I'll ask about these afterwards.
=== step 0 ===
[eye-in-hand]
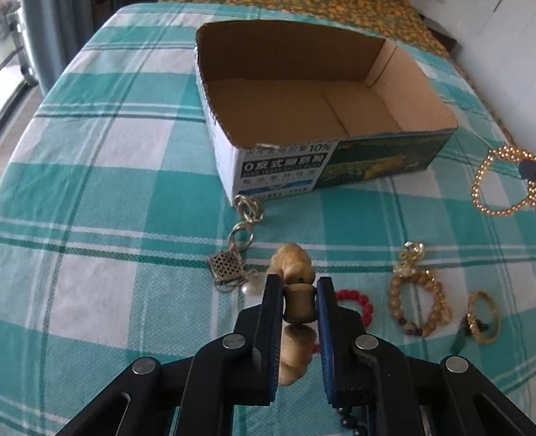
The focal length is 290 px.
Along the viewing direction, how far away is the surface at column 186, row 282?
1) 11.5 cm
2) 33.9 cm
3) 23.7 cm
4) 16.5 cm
3)
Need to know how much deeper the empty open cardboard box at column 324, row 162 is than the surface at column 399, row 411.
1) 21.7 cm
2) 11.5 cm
1)
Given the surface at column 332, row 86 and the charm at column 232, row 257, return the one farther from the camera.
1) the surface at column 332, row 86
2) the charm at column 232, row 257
1)
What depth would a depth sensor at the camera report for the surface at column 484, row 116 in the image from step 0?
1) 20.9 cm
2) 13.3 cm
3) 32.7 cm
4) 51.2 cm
4)
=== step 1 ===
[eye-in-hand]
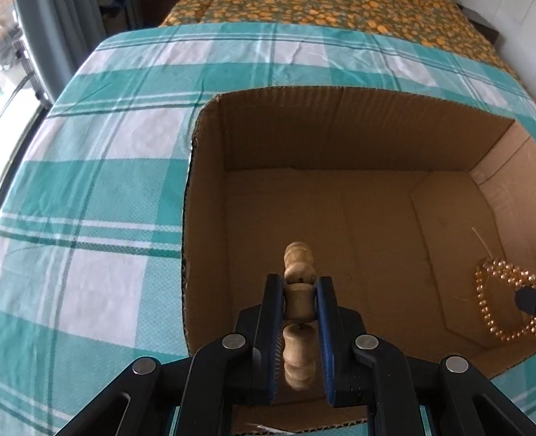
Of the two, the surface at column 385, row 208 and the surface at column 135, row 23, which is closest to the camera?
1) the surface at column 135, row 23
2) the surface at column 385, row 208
2)
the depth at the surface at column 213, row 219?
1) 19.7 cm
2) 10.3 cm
1)
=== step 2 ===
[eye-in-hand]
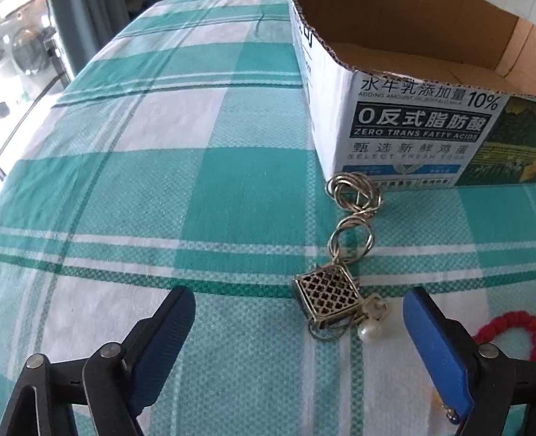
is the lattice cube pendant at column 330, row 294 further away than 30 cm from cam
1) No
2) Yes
1)
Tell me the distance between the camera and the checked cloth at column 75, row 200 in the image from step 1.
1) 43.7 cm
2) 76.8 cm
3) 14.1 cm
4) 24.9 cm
4)
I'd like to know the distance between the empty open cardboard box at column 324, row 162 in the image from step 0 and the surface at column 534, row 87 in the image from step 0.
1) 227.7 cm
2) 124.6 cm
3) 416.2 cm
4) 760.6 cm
1)
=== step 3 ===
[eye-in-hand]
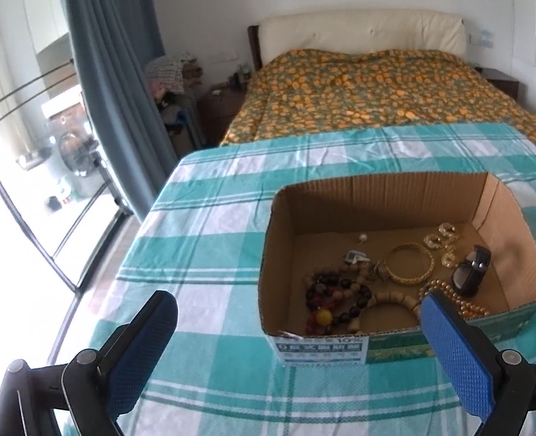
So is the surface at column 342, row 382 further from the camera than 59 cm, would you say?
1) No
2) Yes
1)
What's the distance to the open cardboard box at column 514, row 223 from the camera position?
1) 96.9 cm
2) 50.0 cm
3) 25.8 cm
3)
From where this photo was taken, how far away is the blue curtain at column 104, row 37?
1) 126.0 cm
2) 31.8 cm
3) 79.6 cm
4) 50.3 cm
1)
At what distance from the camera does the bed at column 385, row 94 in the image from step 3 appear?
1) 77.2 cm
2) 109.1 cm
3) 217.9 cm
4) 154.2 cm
4)
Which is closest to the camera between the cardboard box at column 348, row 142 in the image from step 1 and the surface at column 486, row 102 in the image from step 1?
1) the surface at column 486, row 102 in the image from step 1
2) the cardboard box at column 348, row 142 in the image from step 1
2)
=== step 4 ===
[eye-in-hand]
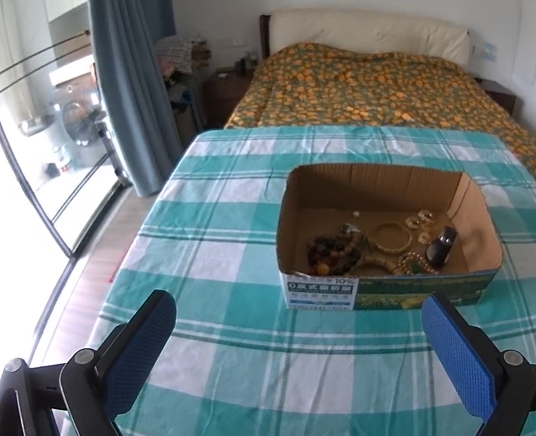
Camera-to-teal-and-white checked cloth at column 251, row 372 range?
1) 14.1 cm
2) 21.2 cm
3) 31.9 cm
3)
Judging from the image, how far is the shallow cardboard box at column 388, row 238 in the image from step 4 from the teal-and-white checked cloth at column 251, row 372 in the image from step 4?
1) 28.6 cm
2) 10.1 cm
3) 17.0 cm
1)
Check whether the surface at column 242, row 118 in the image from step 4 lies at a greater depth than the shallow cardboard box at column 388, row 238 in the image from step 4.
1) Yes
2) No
1)
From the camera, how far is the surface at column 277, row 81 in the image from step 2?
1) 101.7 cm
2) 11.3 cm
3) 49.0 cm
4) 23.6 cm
4)
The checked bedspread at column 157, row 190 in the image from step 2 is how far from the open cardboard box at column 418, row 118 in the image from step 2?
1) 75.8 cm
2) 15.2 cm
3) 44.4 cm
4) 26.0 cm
2)
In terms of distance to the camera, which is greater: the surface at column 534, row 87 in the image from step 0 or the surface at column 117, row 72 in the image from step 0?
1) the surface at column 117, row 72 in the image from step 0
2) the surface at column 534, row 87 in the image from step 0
2)
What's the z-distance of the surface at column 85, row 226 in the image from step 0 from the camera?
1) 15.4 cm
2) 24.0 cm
2)
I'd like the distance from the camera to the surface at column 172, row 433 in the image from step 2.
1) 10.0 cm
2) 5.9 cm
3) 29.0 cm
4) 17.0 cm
1)
